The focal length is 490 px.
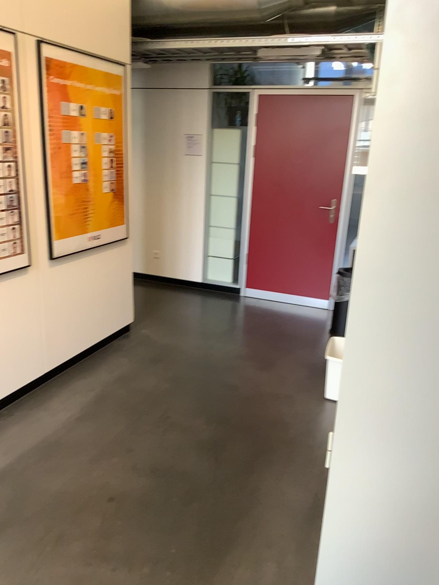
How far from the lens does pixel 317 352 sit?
401cm

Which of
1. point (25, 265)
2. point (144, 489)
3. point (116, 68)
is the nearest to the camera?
point (144, 489)

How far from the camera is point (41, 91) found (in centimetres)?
285

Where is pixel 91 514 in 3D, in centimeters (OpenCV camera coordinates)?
(-56, 101, 216)

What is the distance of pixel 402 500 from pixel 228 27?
14.0 feet

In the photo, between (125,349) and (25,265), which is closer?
(25,265)

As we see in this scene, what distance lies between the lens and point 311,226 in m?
4.95

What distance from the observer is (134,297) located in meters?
4.80

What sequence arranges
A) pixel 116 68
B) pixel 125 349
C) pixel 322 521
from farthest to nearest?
1. pixel 125 349
2. pixel 116 68
3. pixel 322 521

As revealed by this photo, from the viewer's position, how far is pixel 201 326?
439 cm

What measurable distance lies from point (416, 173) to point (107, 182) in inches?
119

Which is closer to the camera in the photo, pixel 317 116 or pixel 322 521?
pixel 322 521

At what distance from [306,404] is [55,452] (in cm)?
158

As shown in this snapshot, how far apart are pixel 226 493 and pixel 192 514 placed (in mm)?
214

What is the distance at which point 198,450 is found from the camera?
2658 mm

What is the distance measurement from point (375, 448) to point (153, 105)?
4.57m

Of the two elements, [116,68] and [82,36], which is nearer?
[82,36]

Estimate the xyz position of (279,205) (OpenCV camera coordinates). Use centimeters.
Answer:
(62, -83, 499)

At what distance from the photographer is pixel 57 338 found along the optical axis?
11.0 ft

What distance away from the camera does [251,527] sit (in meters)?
2.12

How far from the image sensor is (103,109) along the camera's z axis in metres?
3.44

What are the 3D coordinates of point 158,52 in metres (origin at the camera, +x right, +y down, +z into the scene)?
(-0.56, -2.14, 4.46)

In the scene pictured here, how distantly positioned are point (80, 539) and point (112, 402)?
3.71ft
